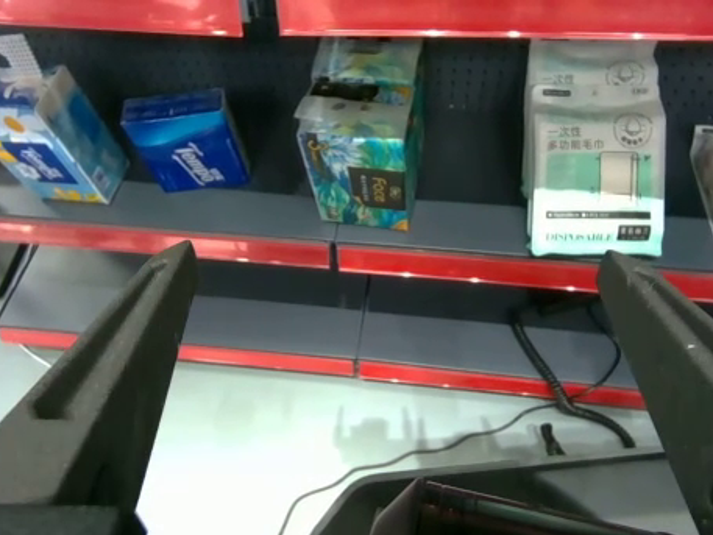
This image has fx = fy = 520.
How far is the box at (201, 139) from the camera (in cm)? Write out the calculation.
Actual size ≈ 14.7 cm
Endpoints: (137, 148), (238, 135)
Size in pixels = √((238 − 137)² + (148 − 135)²) = 102 px
Distance = focal length × actual size ÷ size in pixels = 520 × 14.7 ÷ 102 = 74.9 cm
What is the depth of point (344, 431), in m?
1.145
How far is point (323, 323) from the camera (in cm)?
110.8
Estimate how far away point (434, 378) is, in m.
1.085
